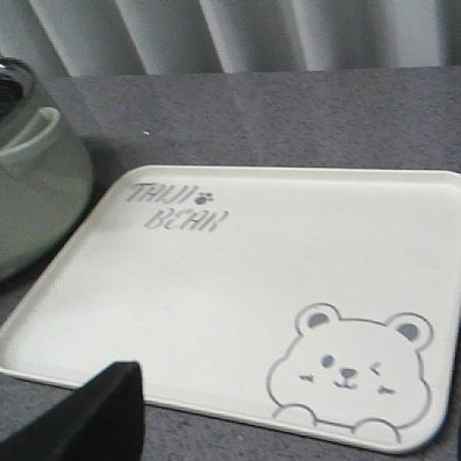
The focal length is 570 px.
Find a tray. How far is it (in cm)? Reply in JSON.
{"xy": [288, 299], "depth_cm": 45.2}
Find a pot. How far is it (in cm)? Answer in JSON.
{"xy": [13, 169], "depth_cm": 49.1}
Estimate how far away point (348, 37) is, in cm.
70.3
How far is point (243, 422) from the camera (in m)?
0.385
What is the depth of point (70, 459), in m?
0.082
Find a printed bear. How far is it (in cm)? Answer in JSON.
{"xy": [349, 373], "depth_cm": 39.2}
